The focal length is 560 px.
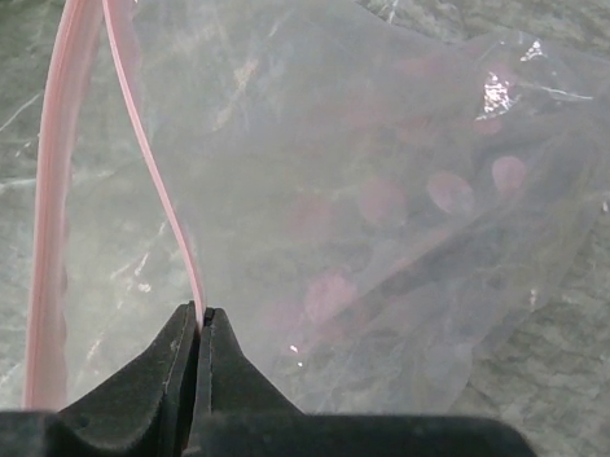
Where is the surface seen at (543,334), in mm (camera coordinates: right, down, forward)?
(151, 69, 385)

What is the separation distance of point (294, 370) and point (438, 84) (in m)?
0.222

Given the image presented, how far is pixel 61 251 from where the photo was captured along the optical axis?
345 millimetres

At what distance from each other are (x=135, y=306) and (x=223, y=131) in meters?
0.131

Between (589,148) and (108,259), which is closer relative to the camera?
(108,259)

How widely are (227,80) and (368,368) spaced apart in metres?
0.214

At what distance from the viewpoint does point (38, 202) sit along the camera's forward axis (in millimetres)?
347

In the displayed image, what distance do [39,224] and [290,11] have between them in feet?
0.754

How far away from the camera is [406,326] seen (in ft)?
1.218

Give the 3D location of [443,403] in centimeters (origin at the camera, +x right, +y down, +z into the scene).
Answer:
(8.5, 11.0, 36.5)

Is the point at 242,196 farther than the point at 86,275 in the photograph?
Yes

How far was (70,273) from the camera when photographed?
343 millimetres

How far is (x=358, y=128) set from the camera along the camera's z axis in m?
0.396

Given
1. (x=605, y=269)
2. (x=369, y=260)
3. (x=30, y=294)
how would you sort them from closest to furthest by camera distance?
1. (x=30, y=294)
2. (x=369, y=260)
3. (x=605, y=269)

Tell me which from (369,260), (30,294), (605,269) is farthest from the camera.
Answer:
(605,269)

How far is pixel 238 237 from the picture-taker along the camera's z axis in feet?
1.208

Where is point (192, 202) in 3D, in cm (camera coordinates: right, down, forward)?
(-7.6, -1.7, 36.9)

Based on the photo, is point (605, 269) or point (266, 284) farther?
point (605, 269)

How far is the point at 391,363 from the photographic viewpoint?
1.196 feet

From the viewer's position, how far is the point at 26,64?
0.368m

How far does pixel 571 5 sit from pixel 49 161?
0.390 meters

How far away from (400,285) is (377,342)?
0.132 feet

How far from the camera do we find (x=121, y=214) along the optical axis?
357 millimetres
